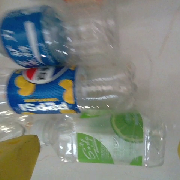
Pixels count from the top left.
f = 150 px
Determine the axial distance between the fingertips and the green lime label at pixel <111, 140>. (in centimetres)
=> About 5 centimetres, forward only.
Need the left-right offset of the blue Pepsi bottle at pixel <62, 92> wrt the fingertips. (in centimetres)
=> Looks like 5 centimetres to the left.
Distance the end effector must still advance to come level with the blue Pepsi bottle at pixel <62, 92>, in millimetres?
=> Roughly 63 millimetres ahead of the tips.
